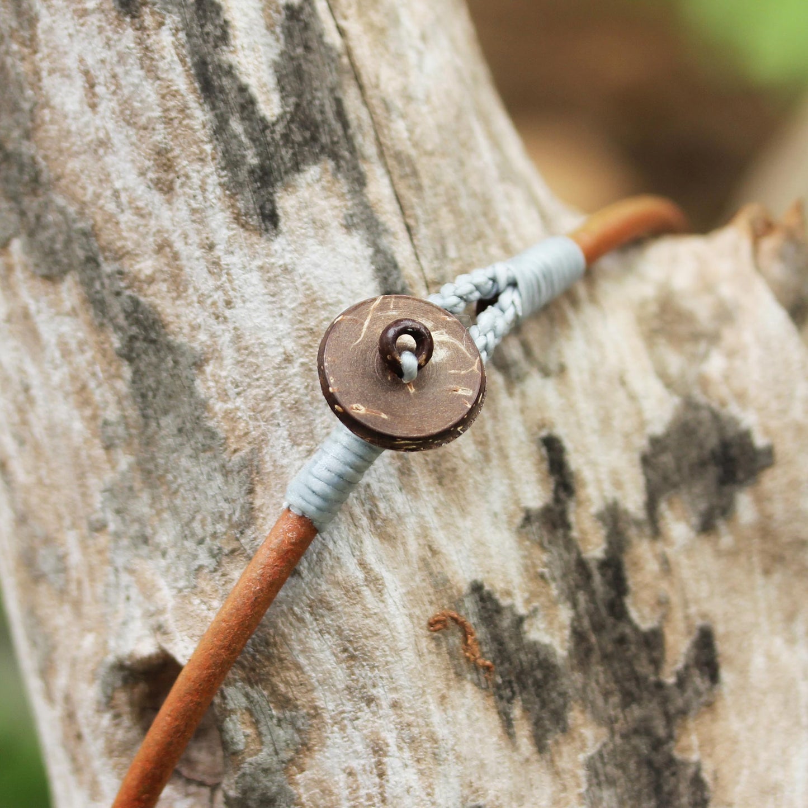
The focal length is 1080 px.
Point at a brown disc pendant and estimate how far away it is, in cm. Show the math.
Position in the image: (381, 372)
Opposite edges: (326, 332), (476, 413)
Size in pixels = √((476 − 326)² + (413 − 332)²) = 170 px
True size ≈ 1.9 cm
Distance = focal length × true size / size in pixels = 1080 × 1.9 / 170 = 12.1 cm
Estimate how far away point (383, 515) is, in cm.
13.9
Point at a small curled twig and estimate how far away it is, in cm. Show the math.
Position in the image: (467, 638)
Opposite edges: (439, 612), (493, 675)
Size in pixels = √((493 − 439)² + (675 − 612)²) = 83 px
True size ≈ 1.1 cm
Distance = focal length × true size / size in pixels = 1080 × 1.1 / 83 = 14.3 cm
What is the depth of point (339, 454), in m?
0.127
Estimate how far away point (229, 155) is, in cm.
14.0
